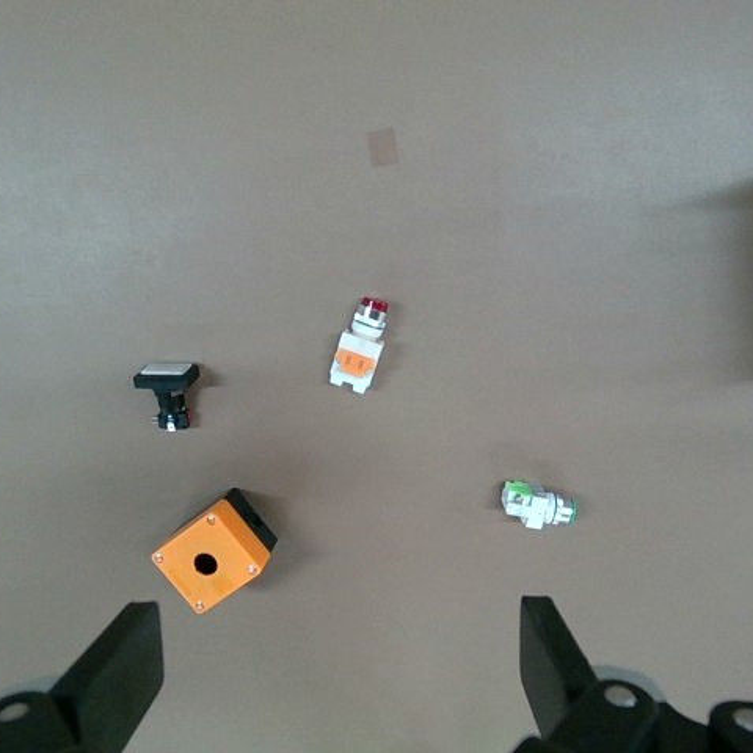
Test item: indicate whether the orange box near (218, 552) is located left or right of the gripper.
left
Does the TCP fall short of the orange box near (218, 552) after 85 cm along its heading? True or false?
false
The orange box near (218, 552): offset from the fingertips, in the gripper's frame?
13.6 cm to the left / 12.1 cm down / 36.5 cm forward
